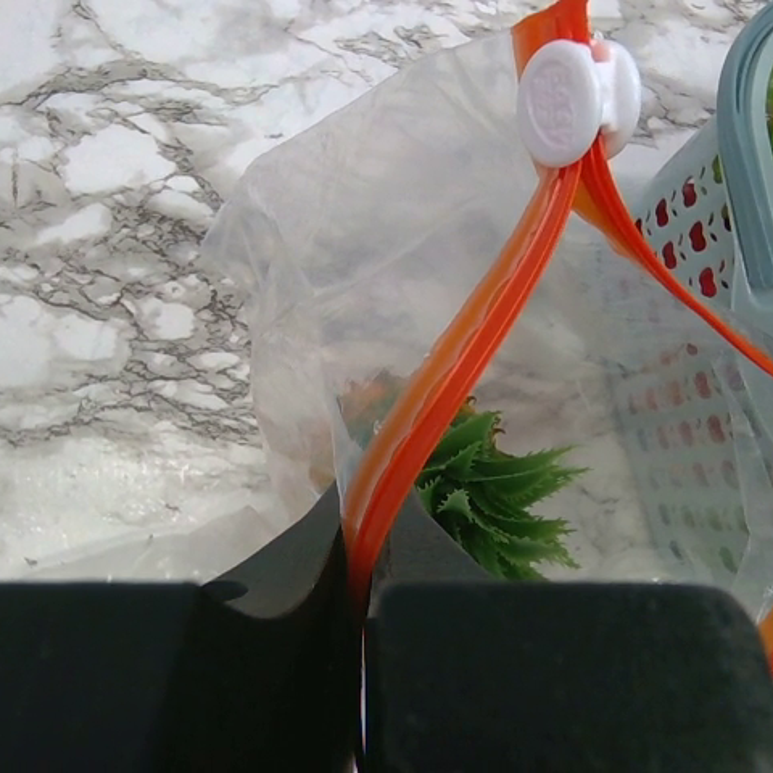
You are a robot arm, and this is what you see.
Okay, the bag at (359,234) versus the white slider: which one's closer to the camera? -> I'd say the white slider.
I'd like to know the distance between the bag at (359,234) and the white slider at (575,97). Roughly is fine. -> approx 31 centimetres
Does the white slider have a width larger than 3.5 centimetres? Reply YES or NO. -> NO
